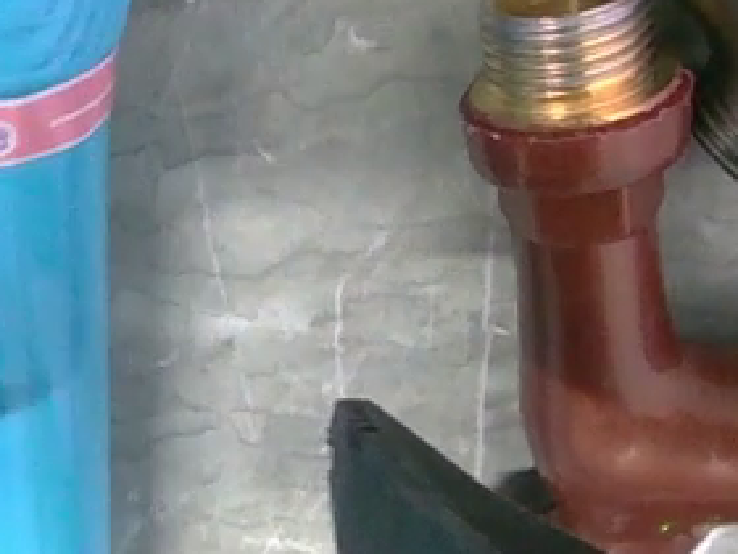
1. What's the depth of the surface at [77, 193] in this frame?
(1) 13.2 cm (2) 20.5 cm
(1) 13.2 cm
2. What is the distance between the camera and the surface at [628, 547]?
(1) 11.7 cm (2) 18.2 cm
(2) 18.2 cm
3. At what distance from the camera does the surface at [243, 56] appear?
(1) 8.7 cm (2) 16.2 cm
(2) 16.2 cm
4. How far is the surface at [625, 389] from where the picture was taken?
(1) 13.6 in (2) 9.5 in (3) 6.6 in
(3) 6.6 in
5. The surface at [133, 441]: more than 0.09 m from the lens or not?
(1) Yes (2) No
(1) Yes
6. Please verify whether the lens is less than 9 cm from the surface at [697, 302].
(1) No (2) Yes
(1) No
